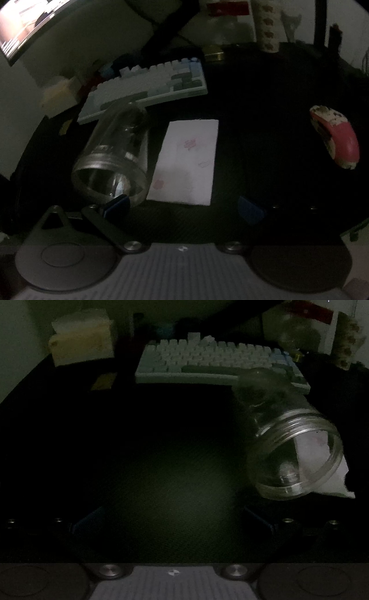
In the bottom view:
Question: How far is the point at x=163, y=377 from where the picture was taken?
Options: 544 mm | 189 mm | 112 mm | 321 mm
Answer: 321 mm

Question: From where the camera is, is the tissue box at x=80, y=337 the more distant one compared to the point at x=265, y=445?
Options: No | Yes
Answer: Yes

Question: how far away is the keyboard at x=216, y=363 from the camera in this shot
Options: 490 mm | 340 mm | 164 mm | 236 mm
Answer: 340 mm

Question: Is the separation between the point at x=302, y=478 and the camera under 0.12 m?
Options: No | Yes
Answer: No

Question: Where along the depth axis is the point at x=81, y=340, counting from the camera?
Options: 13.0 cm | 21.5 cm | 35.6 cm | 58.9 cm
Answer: 35.6 cm

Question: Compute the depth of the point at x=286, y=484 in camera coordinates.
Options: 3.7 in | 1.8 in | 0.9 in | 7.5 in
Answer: 7.5 in

